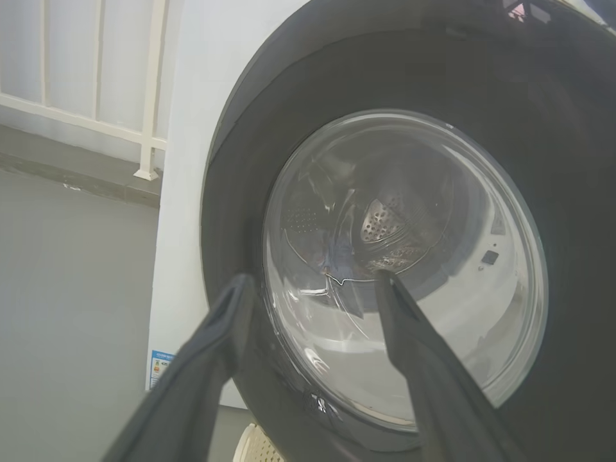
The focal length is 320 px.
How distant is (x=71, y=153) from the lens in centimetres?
105.1

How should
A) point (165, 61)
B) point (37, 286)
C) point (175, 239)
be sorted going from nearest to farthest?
point (175, 239)
point (37, 286)
point (165, 61)

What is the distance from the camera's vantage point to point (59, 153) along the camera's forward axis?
1028 millimetres

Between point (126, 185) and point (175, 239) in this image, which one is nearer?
point (175, 239)

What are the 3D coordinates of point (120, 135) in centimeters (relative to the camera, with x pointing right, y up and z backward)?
(-60.1, 30.7, -100.6)

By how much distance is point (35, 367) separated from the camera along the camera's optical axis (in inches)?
20.40

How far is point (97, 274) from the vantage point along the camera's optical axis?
73.5 centimetres

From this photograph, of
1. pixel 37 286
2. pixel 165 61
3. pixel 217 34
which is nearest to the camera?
pixel 217 34

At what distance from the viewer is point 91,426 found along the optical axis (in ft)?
1.557

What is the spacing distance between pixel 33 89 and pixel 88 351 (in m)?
0.884

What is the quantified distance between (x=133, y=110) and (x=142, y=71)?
0.125 m

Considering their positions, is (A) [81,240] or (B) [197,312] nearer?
(B) [197,312]

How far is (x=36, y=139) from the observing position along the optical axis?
1053mm

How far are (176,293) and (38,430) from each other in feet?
0.905

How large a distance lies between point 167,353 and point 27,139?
1007 millimetres

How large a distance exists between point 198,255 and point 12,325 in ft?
1.406

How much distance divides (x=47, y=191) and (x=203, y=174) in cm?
87.1

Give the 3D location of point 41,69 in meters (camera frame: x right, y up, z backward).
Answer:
(-0.806, 0.487, -0.921)

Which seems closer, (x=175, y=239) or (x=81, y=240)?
(x=175, y=239)

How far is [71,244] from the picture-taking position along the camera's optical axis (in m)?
0.787

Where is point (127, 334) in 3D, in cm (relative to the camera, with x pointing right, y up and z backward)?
(-35.7, -20.5, -63.0)

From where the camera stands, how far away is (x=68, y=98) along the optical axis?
96.3 cm

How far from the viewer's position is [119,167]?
1070 millimetres
